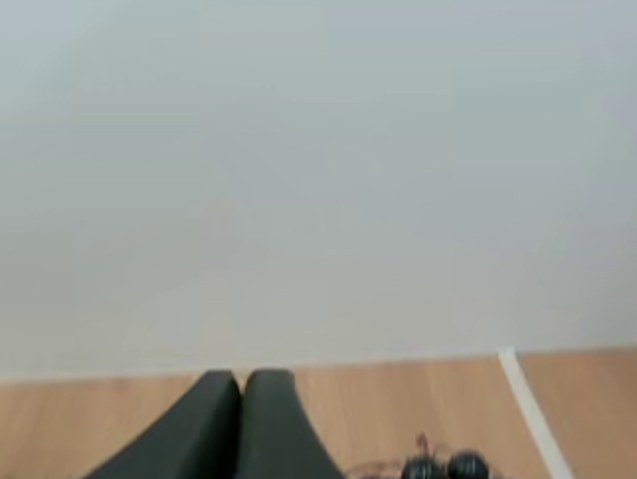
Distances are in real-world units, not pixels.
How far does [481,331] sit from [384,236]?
0.11m

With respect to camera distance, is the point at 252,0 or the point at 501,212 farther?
the point at 501,212

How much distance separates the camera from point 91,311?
1.740 feet

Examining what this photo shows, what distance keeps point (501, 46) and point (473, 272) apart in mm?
156

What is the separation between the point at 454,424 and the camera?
491 millimetres

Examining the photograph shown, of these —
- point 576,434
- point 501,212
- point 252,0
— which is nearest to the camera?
point 252,0

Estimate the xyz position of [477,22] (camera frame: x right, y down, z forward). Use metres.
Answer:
(0.096, -0.131, 0.453)

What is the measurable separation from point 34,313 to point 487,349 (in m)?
0.32

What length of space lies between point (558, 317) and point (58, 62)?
377 mm

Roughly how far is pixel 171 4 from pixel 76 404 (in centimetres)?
27.3

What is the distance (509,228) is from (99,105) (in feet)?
0.91

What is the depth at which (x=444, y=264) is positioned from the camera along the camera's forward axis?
525 millimetres

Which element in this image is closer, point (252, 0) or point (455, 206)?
point (252, 0)

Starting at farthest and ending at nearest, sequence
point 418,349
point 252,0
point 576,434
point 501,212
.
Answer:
point 418,349
point 501,212
point 576,434
point 252,0

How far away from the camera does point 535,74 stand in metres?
0.47

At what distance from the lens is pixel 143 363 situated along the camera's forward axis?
550mm

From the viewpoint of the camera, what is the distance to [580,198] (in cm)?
51.0

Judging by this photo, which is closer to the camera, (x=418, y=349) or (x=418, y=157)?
(x=418, y=157)

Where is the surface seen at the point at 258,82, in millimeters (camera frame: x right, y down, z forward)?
(-37, -96, 464)

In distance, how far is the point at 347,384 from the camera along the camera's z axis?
53.3cm

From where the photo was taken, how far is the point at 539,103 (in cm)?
47.8

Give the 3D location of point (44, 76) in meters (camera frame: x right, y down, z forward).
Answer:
(-0.164, -0.098, 0.456)

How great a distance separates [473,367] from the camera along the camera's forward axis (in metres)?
0.55
